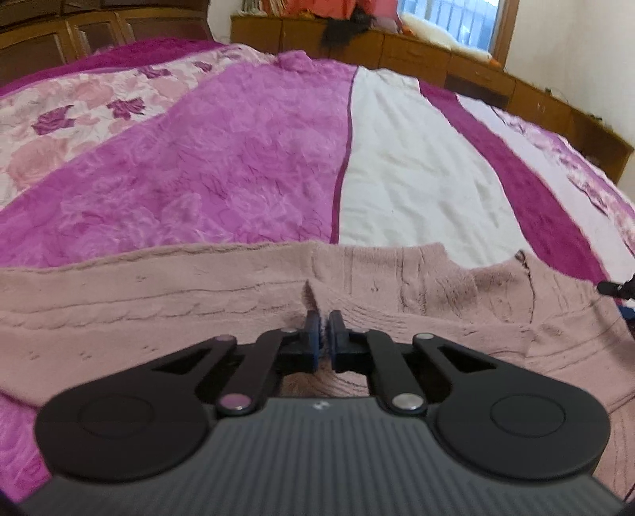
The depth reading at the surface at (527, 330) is one hundred eighty-five millimetres.
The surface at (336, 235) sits two hundred ninety-nine millimetres from the camera.
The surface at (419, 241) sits three hundred eight millimetres from the camera.
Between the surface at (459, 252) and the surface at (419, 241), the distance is forty-eight millimetres.
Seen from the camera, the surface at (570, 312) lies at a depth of two hundred forty-seven millimetres.
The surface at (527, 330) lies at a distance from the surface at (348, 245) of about one hundred eighty-five millimetres.
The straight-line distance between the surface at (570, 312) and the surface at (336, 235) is two hundred ninety-three millimetres.
